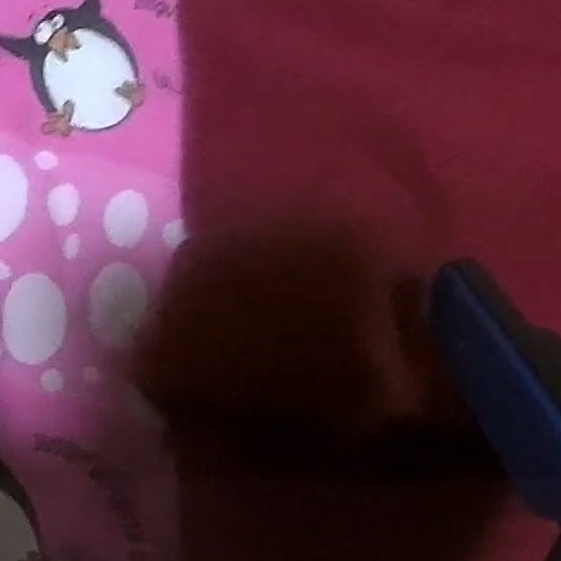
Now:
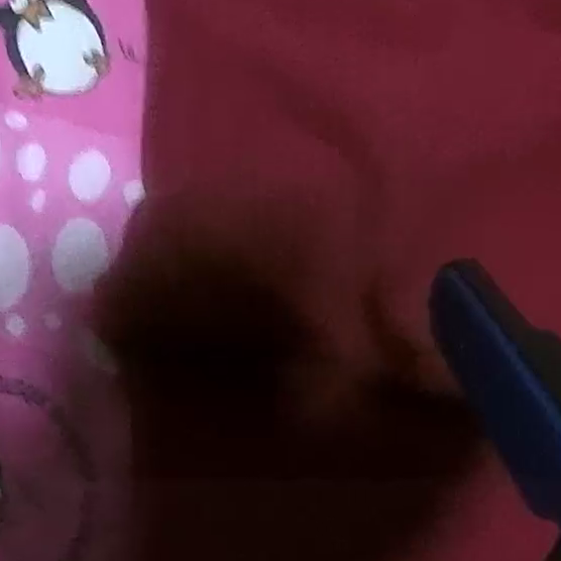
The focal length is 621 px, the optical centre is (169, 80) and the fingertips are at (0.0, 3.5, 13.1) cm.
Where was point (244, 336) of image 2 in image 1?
[297, 386]
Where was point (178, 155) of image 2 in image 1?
[221, 192]
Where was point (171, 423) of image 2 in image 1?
[220, 480]
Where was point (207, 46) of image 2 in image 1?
[248, 72]
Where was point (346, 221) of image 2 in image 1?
[402, 257]
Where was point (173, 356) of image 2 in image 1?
[221, 410]
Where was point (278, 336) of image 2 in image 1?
[332, 383]
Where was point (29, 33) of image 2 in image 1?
[56, 65]
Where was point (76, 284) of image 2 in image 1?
[115, 334]
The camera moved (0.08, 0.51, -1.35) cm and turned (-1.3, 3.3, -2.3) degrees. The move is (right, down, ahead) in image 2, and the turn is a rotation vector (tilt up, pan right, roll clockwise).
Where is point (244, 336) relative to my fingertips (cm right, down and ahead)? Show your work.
In image 1: (297, 386)
Lens distortion: too large to triangulate
Depth ~ 14.8 cm
Right of the camera ~ 1.9 cm
Down from the camera ~ 6.5 cm
Offset = (right, down, depth) - fingertips = (1.9, 6.5, 14.8) - (0.0, 3.5, 13.1) = (1.9, 3.0, 1.7) cm
Between the fingers? no
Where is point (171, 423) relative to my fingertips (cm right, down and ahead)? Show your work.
In image 1: (220, 480)
Lens distortion: too large to triangulate
Depth ~ 14.2 cm
Right of the camera ~ 0.0 cm
Down from the camera ~ 8.8 cm
Offset = (right, down, depth) - fingertips = (0.0, 8.8, 14.2) - (0.0, 3.5, 13.1) = (0.0, 5.3, 1.1) cm
Between the fingers? no
